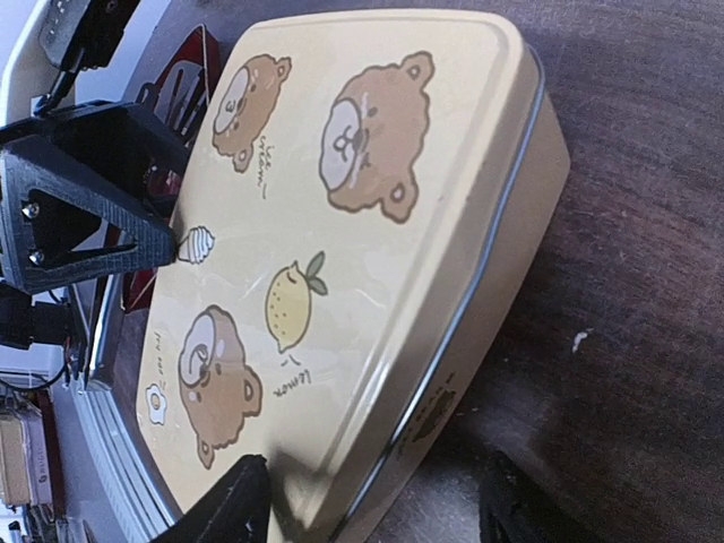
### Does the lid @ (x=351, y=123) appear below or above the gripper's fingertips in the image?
In the image, the lid @ (x=351, y=123) is above the gripper's fingertips.

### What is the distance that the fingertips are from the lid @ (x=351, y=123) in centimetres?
From the fingertips, the distance to the lid @ (x=351, y=123) comes to 8.9 cm.

